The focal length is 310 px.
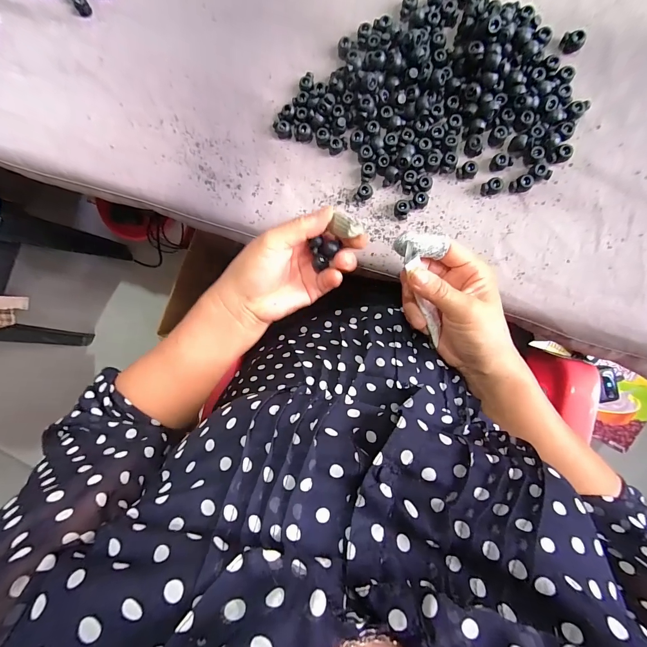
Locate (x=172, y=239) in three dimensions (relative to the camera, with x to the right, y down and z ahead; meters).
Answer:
(-0.374, -0.208, 0.776)

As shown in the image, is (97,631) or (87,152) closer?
(97,631)

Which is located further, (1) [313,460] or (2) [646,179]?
(2) [646,179]

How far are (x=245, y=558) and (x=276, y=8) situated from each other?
0.505 metres

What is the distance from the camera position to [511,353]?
26.7 cm

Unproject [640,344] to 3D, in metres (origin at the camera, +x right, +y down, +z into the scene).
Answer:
(0.312, 0.020, 0.307)

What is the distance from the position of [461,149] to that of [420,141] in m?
0.044

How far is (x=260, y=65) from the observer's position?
35.2cm

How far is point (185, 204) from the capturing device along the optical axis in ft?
1.201

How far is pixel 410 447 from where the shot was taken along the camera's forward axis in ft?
0.599

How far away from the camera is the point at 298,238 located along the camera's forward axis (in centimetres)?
25.6

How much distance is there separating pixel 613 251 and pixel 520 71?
196 mm

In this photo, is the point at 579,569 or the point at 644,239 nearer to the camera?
the point at 579,569

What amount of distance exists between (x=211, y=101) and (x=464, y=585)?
48.1cm

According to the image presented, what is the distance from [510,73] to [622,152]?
5.22 inches

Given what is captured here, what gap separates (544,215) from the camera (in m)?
0.314

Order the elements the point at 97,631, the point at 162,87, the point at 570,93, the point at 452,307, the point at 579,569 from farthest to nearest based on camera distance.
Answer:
the point at 162,87 > the point at 570,93 > the point at 452,307 > the point at 579,569 > the point at 97,631

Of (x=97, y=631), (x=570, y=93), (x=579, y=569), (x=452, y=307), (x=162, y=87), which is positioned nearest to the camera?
(x=97, y=631)

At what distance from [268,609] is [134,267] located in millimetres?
1139

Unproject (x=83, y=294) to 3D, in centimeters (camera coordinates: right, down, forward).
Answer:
(-77.5, -9.4, 101.1)

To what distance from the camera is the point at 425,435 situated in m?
0.190

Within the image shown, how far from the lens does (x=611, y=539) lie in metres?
0.247

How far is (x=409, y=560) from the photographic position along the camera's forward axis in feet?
0.553
